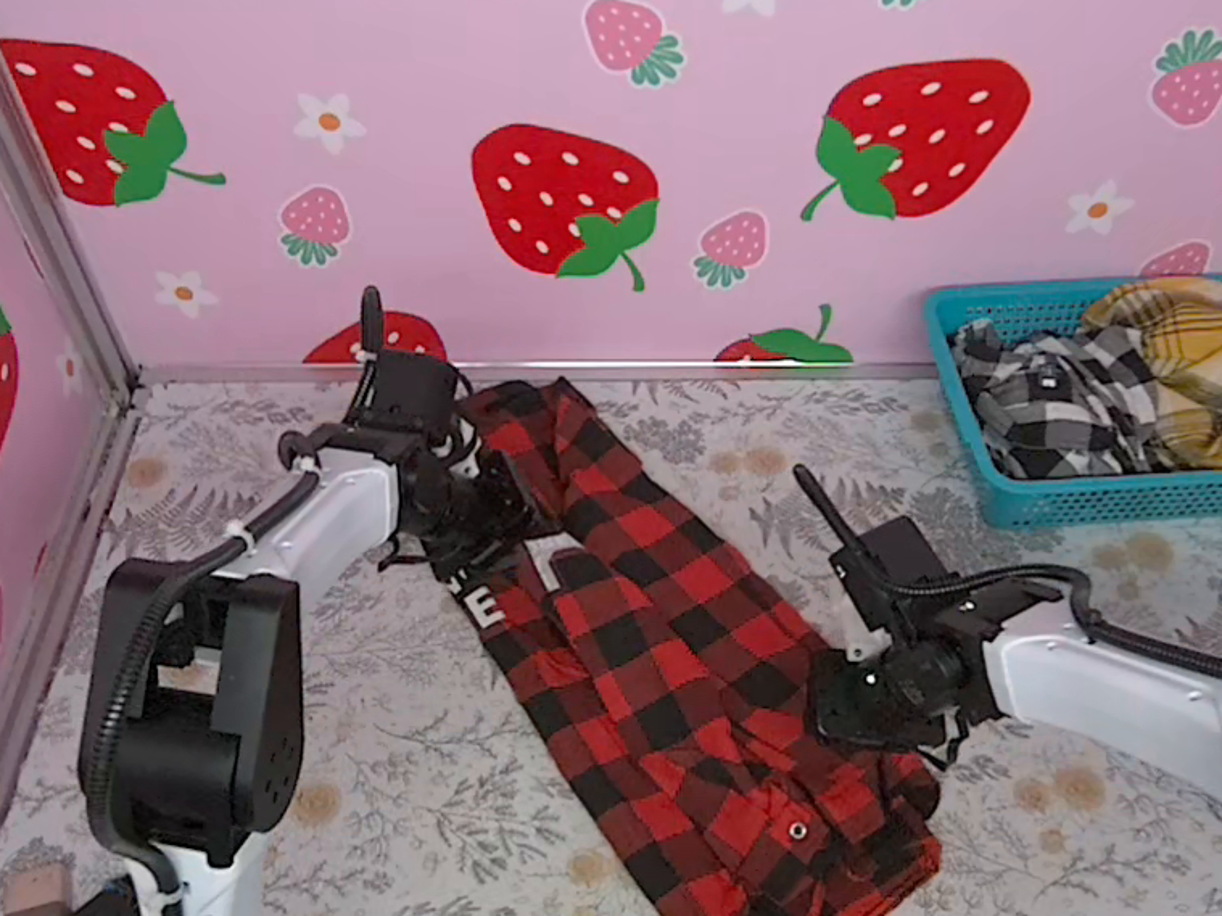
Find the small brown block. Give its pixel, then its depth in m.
(36, 897), 0.864 m
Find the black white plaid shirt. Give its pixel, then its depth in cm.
(1050, 404), 107.1 cm
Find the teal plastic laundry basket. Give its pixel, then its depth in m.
(1082, 398), 1.086 m
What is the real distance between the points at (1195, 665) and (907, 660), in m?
0.182
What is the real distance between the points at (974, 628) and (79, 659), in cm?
75.7
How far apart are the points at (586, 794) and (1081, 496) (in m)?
0.510
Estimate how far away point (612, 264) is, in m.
1.178
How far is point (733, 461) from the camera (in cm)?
116.0
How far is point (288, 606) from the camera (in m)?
0.572
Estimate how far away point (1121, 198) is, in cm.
111.9
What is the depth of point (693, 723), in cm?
94.2
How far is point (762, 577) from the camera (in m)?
1.065
